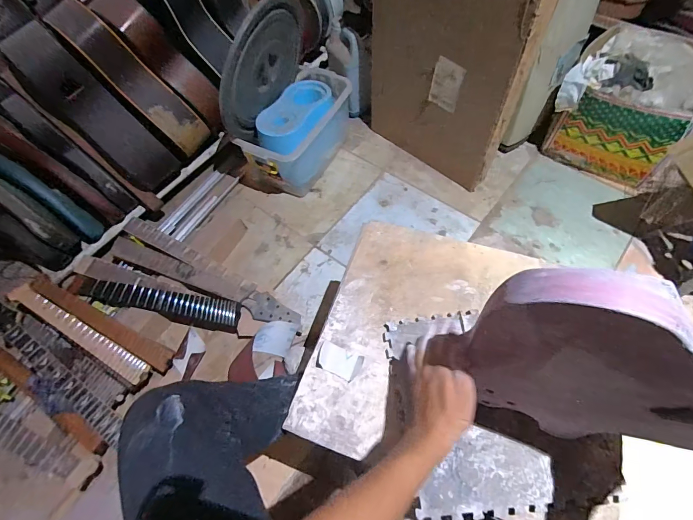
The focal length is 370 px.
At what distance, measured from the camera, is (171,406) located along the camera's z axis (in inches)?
18.03

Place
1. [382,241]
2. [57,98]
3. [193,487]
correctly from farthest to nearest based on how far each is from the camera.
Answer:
1. [57,98]
2. [382,241]
3. [193,487]

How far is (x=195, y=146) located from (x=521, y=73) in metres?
1.00

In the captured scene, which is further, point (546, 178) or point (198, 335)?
point (546, 178)

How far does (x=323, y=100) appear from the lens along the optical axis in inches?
49.12

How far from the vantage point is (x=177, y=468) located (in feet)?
1.39

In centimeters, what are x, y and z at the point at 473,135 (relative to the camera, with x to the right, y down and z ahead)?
(38.0, -37.3, 110.3)

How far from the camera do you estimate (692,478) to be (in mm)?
858

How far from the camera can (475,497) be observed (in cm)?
52.8

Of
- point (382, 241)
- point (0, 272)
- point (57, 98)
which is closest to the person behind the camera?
point (382, 241)

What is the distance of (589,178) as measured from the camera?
4.154ft

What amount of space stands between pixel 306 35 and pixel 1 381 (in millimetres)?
1493

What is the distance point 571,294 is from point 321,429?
0.45 m

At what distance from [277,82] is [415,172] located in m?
0.56

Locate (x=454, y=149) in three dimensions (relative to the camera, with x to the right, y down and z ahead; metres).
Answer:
(0.348, -0.358, 1.194)

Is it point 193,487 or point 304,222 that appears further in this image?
point 304,222

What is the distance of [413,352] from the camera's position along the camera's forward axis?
0.56 metres

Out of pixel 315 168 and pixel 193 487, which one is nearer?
pixel 193 487

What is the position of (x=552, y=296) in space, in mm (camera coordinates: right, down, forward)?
(172, 30, 308)

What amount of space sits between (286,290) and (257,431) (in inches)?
24.89

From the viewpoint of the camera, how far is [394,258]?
2.450 feet

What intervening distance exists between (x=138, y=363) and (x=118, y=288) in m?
0.25

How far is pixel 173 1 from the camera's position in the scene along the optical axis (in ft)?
3.54
